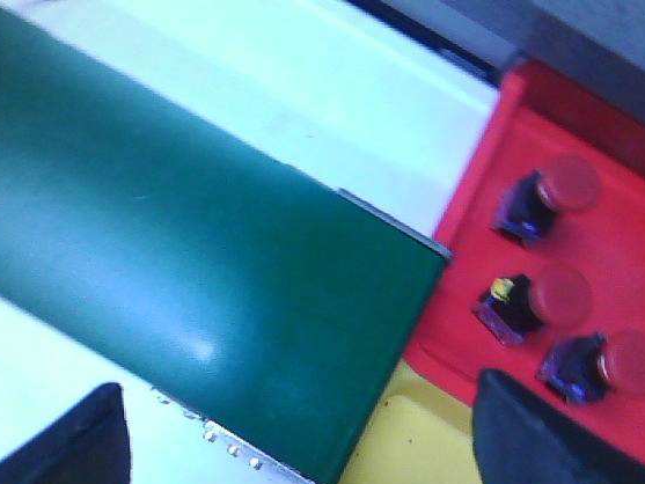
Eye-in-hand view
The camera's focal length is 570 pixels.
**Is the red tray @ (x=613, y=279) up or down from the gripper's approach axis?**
down

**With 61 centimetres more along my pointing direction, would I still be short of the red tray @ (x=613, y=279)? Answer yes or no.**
no

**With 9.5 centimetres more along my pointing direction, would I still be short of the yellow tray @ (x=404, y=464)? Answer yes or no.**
yes

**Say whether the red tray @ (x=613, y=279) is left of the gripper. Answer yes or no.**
no

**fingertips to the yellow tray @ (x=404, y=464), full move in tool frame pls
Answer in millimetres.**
right: 67 millimetres, then down: 187 millimetres, then forward: 212 millimetres

